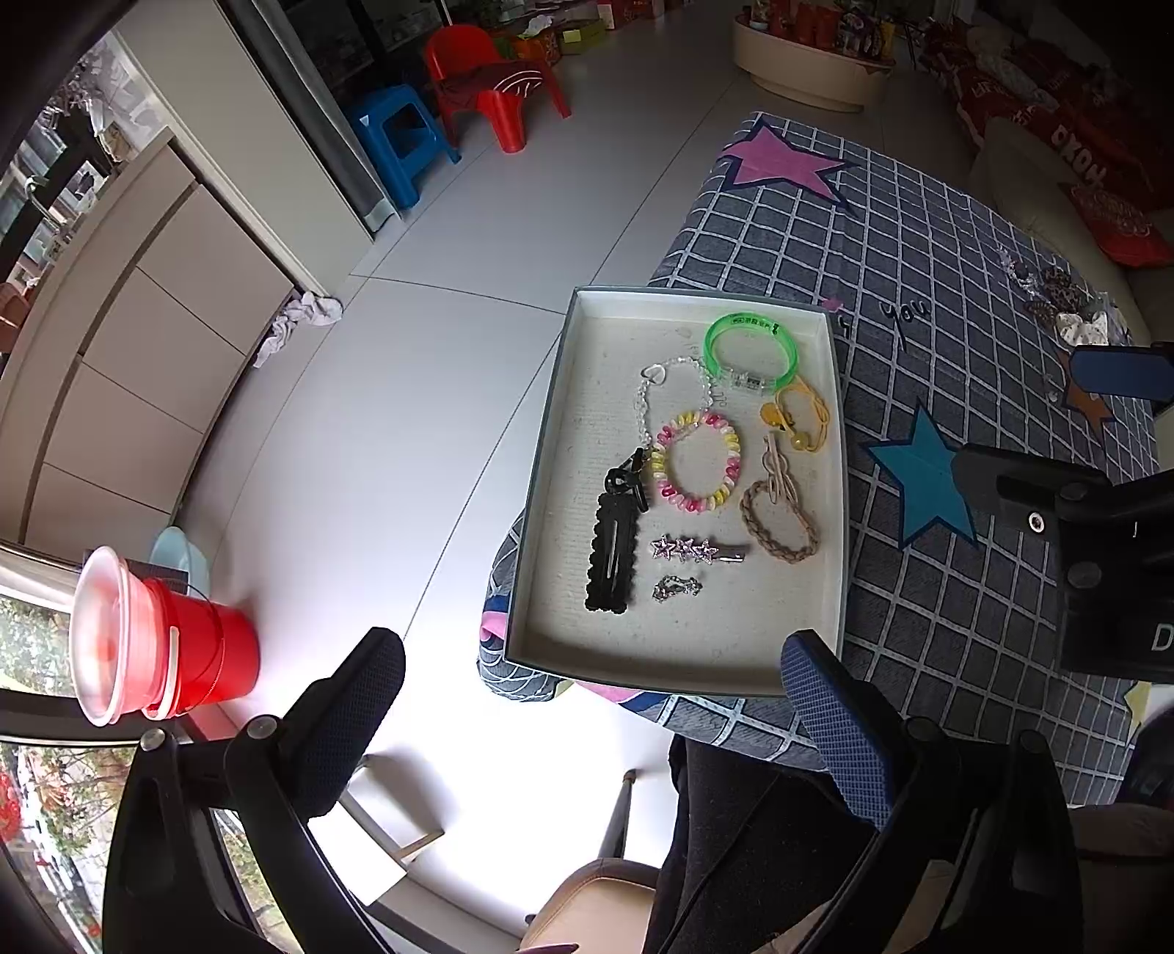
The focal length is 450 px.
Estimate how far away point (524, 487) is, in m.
0.931
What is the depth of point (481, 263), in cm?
112.5
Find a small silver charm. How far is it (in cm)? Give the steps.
Position in the image: (670, 584)
Edges: (653, 591), (699, 581)
Size in pixels = √((699 - 653)² + (591 - 581)²) = 47 px
Physical size ≈ 3.1 cm
Depth = focal length × physical size / size in pixels = 450 × 3.1 / 47 = 29.7 cm
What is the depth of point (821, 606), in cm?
27.2
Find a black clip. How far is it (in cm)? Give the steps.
Position in the image: (621, 501)
Edges: (608, 611), (629, 457)
Size in pixels = √((629 - 608)² + (611 - 457)²) = 155 px
Physical size ≈ 10.8 cm
Depth = focal length × physical size / size in pixels = 450 × 10.8 / 155 = 31.4 cm
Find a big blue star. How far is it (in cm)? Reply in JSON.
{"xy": [919, 461], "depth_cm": 29.2}
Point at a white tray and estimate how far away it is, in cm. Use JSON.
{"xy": [715, 641], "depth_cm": 27.7}
